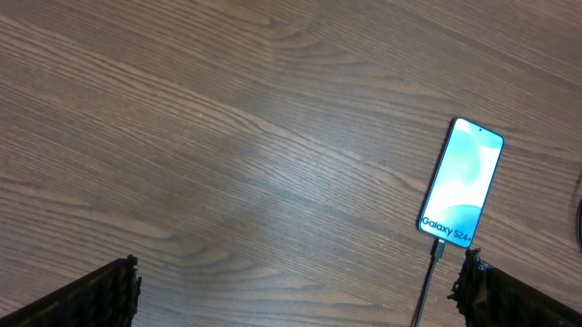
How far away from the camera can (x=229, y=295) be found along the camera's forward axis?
14.03 inches

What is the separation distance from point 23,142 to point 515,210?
605mm

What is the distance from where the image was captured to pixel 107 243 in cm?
34.2

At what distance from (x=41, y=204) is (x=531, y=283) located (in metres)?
0.607

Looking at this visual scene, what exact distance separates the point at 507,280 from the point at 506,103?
1.447 ft

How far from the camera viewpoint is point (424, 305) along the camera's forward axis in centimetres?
38.8

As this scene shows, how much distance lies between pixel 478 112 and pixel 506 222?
15.1 cm

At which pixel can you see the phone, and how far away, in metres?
(461, 183), 0.400 metres

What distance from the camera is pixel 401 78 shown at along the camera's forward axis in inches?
16.10

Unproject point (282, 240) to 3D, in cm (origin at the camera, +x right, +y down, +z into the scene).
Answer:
(-1.0, 9.1, 37.0)

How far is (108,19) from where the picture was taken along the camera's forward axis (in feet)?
1.189

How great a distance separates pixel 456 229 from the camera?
39.3cm

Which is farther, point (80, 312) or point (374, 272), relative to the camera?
point (374, 272)

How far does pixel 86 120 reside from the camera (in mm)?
350

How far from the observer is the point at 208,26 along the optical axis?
37.8 cm

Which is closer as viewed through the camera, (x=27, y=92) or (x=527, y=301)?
(x=527, y=301)

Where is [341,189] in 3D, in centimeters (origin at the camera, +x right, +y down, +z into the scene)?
(6.1, 3.2, 38.5)
